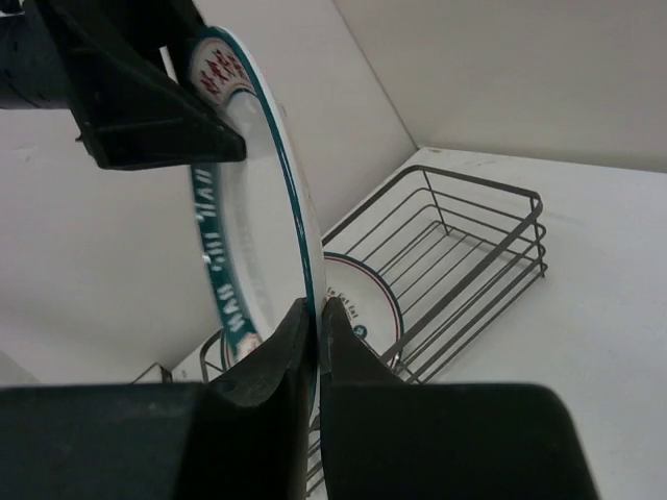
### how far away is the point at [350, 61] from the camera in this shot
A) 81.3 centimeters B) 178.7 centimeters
A

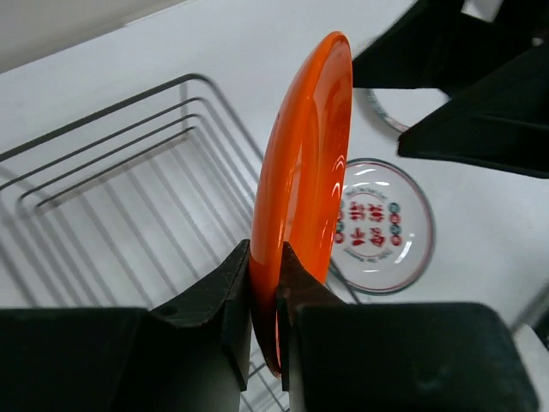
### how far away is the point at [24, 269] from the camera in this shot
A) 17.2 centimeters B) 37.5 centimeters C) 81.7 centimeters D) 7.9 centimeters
B

